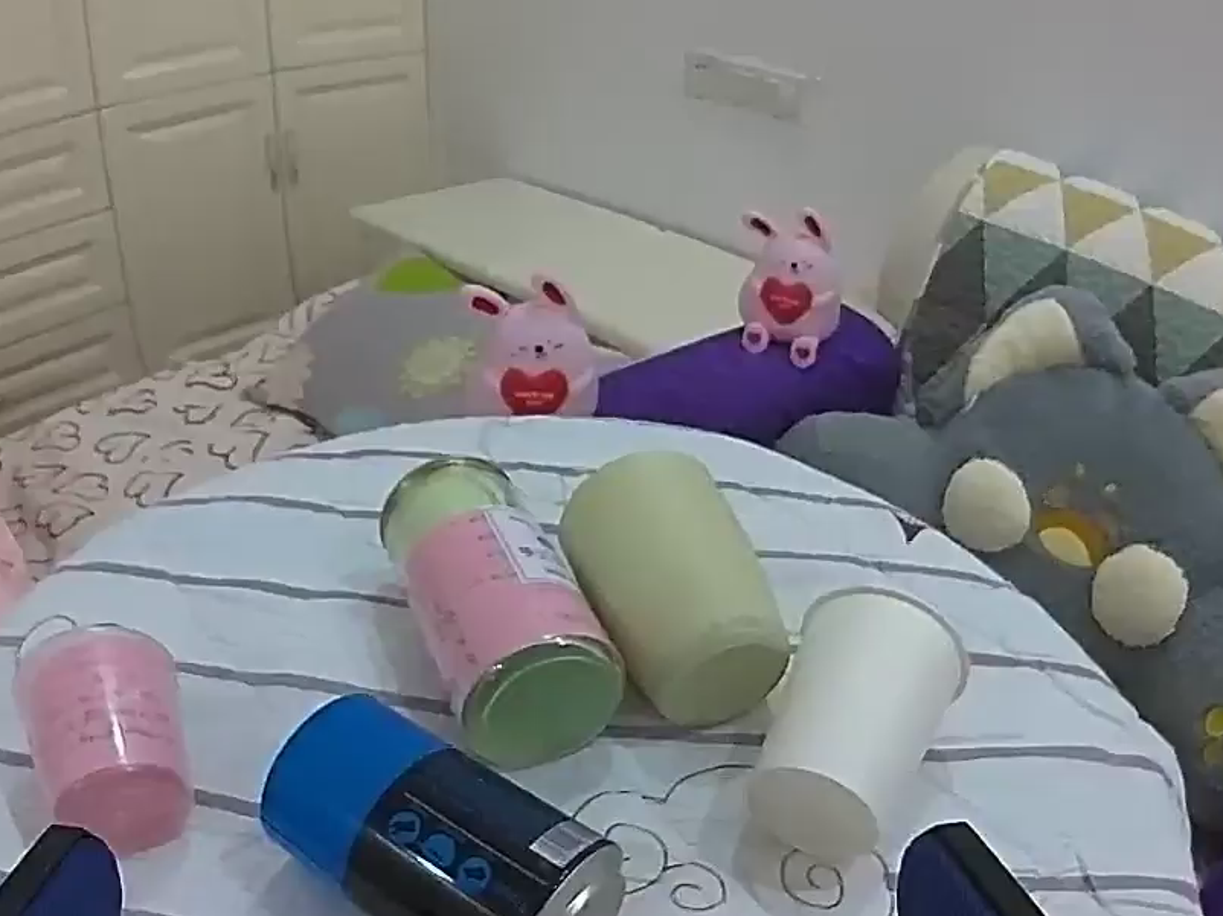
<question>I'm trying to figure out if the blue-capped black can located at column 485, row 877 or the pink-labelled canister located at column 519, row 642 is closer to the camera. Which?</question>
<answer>blue-capped black can</answer>
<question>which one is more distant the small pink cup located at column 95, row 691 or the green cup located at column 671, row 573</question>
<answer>green cup</answer>
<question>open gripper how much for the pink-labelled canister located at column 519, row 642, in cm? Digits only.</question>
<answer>6.2</answer>
